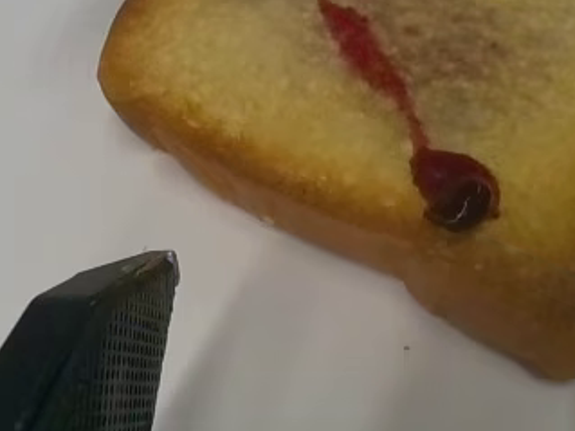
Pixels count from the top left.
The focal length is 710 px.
Query: Let me know how far beyond the point at (496,410) the point at (424,69) sits along the viewing direction.
Result: 2.2 cm
Query: Let me know how far beyond the point at (552,359) the point at (310,109) sits along the viewing direction.
[A] 28.6 cm
[B] 13.7 cm
[C] 6.5 cm
[D] 3.1 cm
Result: D
Query: Let me know how far beyond the point at (137,287) the point at (184,105) sits along the viewing direction.
[A] 14.5 cm
[B] 28.0 cm
[C] 7.5 cm
[D] 3.9 cm
Result: C
